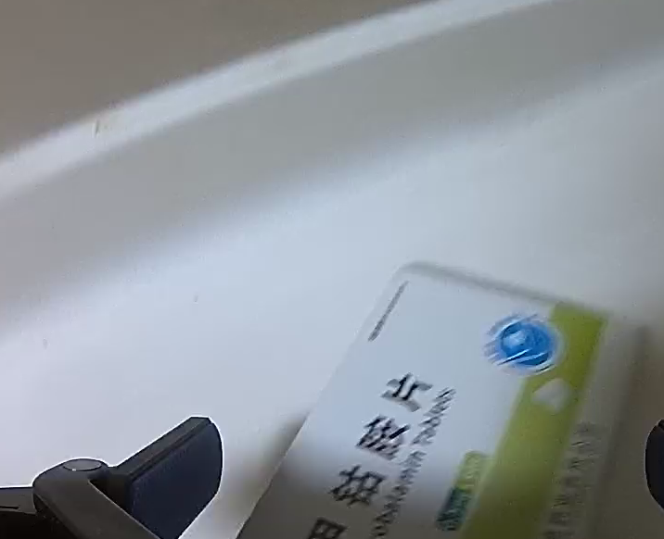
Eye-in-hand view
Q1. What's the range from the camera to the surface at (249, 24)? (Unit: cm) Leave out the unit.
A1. 22.6

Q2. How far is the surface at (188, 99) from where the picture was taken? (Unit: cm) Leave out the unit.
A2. 22.6

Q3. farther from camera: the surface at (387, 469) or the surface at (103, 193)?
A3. surface at (103, 193)

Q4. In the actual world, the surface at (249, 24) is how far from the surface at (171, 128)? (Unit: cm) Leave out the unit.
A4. 4.5

